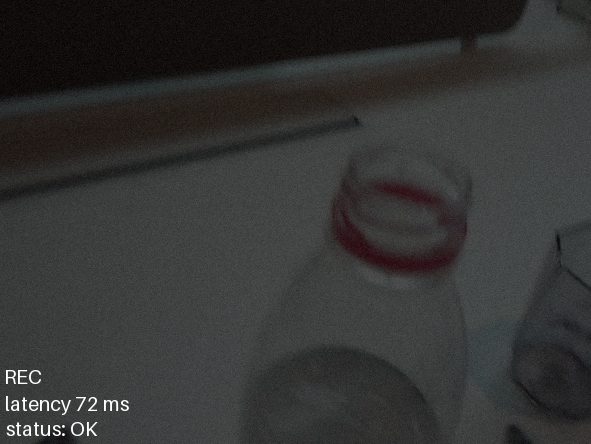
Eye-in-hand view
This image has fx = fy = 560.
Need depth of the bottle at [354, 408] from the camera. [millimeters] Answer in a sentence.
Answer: Measured from the camera, the bottle at [354, 408] is 170 millimetres away.
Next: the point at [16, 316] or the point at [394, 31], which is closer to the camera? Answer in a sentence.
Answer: Of the point at [394, 31] and the point at [16, 316], the one nearer the lens is the point at [16, 316].
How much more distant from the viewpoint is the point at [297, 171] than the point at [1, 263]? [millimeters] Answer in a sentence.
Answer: Relative to the point at [1, 263], the point at [297, 171] is further back by 129 millimetres.
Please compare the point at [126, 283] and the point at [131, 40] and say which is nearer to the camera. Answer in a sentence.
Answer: From the camera's viewpoint, the closer of the point at [126, 283] and the point at [131, 40] is the point at [126, 283].
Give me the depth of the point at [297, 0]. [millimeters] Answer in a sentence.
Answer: The camera sees the point at [297, 0] at a depth of 632 millimetres.
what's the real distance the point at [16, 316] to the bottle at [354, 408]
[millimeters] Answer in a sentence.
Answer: The real-world distance between the point at [16, 316] and the bottle at [354, 408] is approximately 275 millimetres.
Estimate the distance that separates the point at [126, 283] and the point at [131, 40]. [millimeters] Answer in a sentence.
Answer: The distance separating the point at [126, 283] and the point at [131, 40] is roughly 277 millimetres.
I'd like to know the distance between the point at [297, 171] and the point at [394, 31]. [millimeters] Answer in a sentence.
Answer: The real-world distance between the point at [297, 171] and the point at [394, 31] is approximately 315 millimetres.
